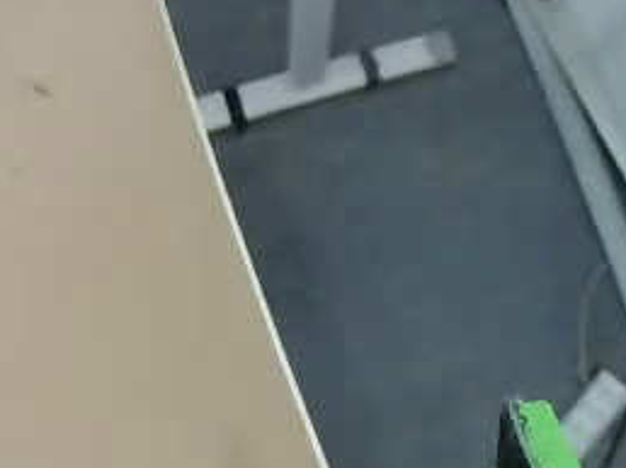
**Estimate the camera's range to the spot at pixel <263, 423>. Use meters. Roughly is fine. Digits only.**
0.40

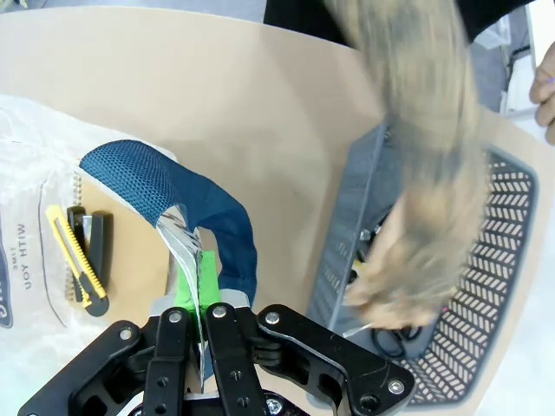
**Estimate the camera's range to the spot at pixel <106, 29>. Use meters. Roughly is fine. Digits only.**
0.29

